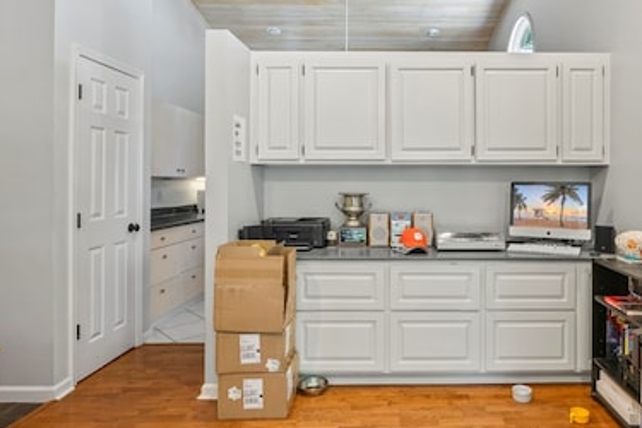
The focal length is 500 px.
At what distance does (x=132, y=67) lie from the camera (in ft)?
12.6

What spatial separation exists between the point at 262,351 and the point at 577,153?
2.28 meters

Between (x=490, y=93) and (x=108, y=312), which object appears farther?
(x=108, y=312)

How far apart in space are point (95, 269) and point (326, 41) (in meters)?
4.42

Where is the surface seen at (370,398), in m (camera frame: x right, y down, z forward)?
(0.31, 1.06, 3.01)

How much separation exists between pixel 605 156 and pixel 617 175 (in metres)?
0.16

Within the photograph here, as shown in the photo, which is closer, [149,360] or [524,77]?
[524,77]

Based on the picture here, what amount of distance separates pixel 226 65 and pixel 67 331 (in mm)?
1845

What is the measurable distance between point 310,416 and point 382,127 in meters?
1.75

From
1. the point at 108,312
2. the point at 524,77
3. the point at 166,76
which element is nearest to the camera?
the point at 524,77

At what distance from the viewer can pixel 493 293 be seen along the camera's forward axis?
118 inches

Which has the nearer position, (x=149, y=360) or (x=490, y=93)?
(x=490, y=93)

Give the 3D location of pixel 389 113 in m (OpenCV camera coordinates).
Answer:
(0.46, -0.66, 3.24)

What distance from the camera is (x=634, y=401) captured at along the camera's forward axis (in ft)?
7.73

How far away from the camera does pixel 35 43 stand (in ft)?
10.3

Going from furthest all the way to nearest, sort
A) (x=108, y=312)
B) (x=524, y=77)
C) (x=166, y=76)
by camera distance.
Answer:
(x=166, y=76) → (x=108, y=312) → (x=524, y=77)

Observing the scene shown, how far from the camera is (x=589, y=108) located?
3020 mm

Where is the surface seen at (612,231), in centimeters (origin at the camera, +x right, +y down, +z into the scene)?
(183, 12, 292)

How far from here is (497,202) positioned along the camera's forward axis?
349 cm

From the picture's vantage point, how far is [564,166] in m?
3.34

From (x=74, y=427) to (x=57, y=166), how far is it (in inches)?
55.9

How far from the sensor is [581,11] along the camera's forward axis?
3298mm

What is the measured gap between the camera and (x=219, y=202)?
3066 millimetres
